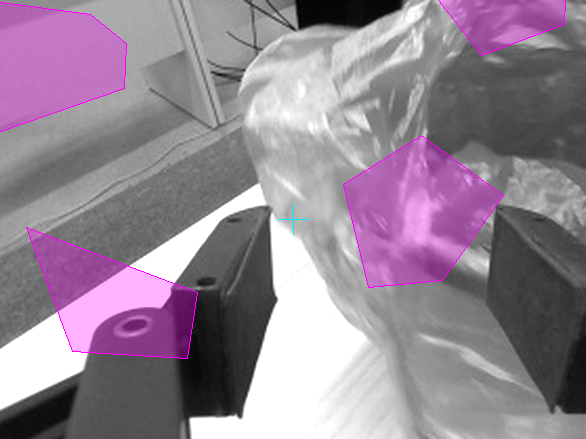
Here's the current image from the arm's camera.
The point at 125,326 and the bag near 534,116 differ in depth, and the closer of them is the point at 125,326.
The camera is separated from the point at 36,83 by 138 cm.
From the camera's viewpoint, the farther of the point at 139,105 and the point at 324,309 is the point at 139,105.
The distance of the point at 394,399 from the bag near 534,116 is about 20 cm.
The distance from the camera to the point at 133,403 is 5 cm.
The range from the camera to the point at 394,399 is 30 cm.
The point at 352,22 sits 149 cm from the camera.
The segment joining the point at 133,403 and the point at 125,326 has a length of 2 cm.
